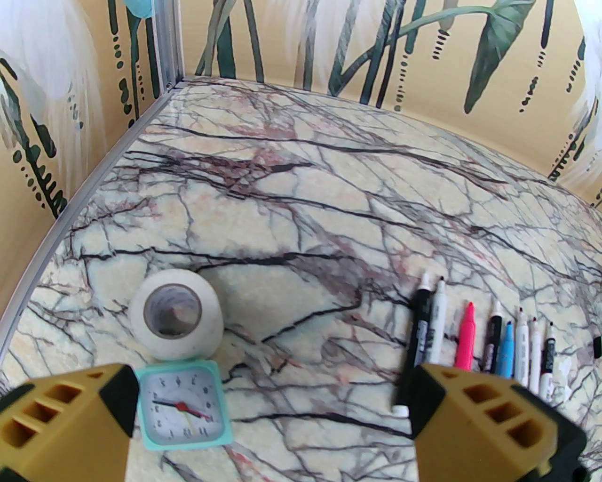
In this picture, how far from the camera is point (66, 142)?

That's 0.320 meters.

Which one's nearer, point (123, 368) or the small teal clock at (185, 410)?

Point (123, 368) is nearer.

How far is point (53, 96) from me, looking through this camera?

0.269 meters.

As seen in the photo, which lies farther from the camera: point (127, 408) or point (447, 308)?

Point (447, 308) is further.

